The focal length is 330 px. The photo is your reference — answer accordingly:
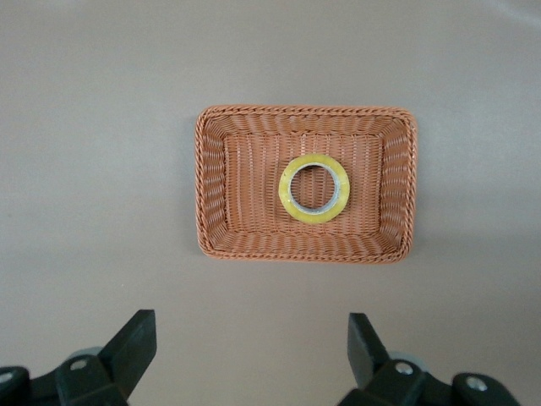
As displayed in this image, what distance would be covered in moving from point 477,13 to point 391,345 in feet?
1.937

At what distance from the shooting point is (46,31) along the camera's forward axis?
1.868 ft

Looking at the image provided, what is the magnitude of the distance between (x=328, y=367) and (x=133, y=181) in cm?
49.9

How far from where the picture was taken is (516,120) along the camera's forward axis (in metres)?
0.550

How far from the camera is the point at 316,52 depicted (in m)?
0.553

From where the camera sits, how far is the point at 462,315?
1.937 feet

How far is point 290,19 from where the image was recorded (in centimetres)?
54.9

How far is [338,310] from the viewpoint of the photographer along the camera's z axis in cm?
60.0

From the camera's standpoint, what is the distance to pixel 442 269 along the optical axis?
583 mm

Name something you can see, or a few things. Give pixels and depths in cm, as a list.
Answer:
- basket [211, 195]: 54.8 cm

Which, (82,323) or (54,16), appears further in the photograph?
(82,323)

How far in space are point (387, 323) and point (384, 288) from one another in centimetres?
6.6

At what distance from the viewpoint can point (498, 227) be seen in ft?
1.874

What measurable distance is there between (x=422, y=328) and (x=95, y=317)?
0.615 meters

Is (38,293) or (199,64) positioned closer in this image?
(199,64)

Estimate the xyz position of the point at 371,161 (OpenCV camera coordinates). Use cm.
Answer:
(16.9, -7.7, 56.3)

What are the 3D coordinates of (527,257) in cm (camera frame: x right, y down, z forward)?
(45.1, 9.0, 57.5)
